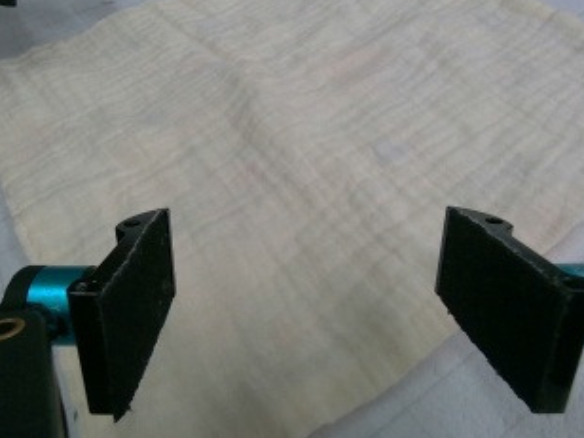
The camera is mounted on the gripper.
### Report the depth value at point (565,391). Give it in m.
0.072 meters

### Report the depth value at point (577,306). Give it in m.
0.067 meters

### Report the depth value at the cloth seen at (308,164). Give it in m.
0.184 meters

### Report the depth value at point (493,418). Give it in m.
0.118 meters

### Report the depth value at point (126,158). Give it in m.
0.195 meters

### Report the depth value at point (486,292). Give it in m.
0.087 meters

